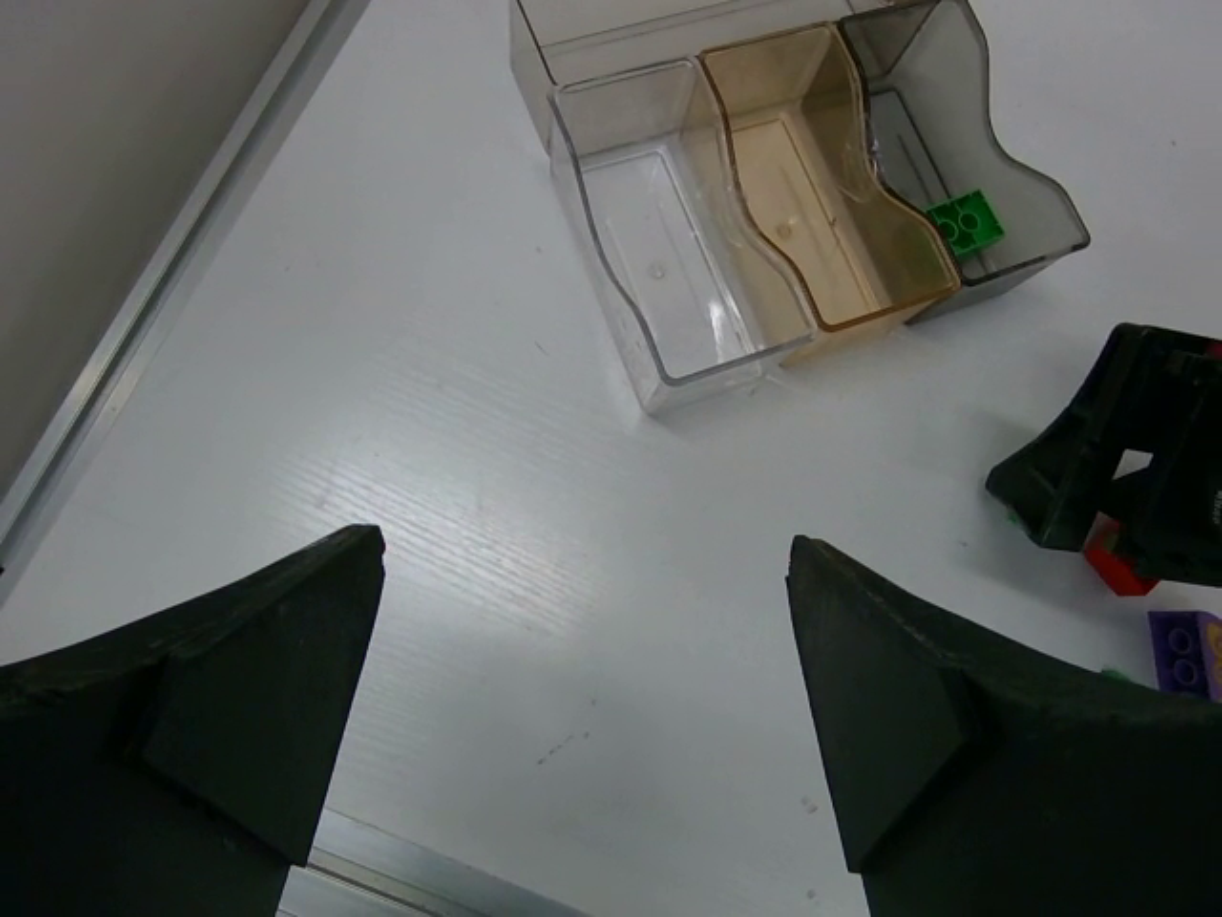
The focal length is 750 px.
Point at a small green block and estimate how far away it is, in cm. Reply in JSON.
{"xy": [969, 224], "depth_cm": 42.3}
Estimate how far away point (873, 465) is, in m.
0.407
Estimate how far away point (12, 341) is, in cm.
35.9
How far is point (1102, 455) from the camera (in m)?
0.314
